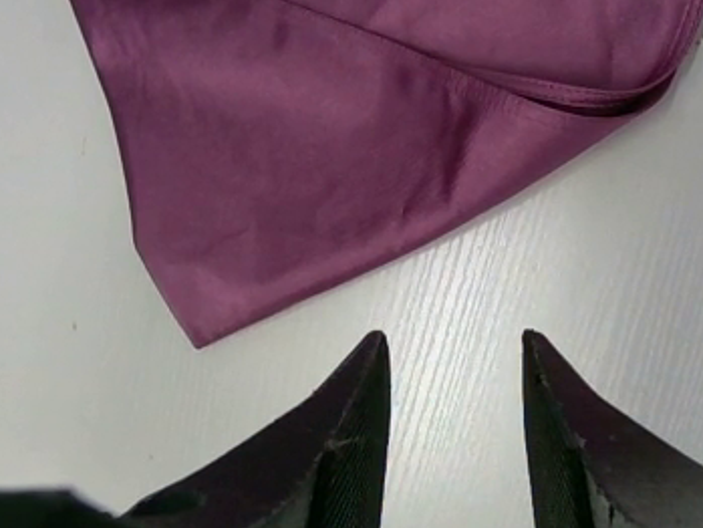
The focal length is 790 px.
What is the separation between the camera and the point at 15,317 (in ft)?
1.53

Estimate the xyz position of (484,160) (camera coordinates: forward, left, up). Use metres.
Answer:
(0.319, -0.055, 0.043)

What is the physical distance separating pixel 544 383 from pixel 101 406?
1.188ft

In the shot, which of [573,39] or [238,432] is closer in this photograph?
[573,39]

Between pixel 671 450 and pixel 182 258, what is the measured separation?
0.33 m

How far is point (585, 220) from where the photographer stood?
0.981ft

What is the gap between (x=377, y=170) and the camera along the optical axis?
34.4 centimetres

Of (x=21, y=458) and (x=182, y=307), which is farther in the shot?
(x=21, y=458)

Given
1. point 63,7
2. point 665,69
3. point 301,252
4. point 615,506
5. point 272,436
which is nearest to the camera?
point 615,506

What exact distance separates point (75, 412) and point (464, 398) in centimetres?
22.7

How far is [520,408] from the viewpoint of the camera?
1.039 ft

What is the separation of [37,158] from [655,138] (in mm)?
329

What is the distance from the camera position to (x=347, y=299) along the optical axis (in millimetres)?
356

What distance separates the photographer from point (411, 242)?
33.7cm

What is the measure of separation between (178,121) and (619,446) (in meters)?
0.34

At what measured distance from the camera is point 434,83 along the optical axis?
1.078ft

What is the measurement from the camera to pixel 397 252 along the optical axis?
0.34 m

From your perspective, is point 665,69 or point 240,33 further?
point 240,33

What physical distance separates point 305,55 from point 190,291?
0.13m

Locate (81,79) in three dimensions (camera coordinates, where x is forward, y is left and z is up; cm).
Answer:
(43.3, 14.0, 9.7)

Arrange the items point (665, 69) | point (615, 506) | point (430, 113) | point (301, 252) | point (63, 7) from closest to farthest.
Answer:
point (615, 506)
point (665, 69)
point (430, 113)
point (301, 252)
point (63, 7)

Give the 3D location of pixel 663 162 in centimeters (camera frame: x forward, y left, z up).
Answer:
(28.3, -11.7, 3.8)

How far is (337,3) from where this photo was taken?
0.35m
